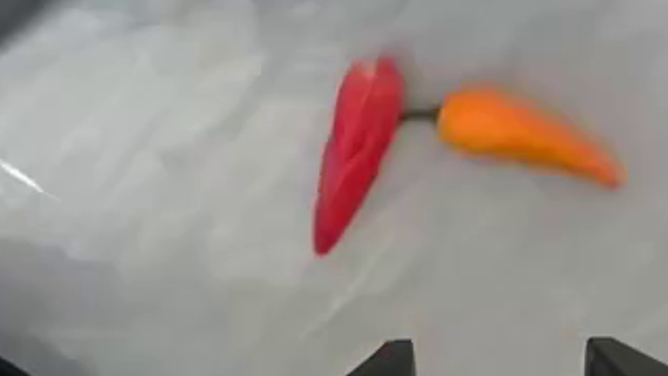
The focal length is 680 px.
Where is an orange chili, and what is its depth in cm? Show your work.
Position in the image: (527, 130)
Edge pixels: (525, 163), (538, 108)
Apparent size = √((538 − 525)² + (163 − 108)²) = 57 px
Actual size ≈ 1.4 cm
Distance = focal length × actual size / apparent size = 680 × 1.4 / 57 = 16.7 cm
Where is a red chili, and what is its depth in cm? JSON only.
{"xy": [358, 151], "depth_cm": 16.7}
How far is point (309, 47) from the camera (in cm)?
16.7
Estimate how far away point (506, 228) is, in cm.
19.2
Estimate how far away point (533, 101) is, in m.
0.175
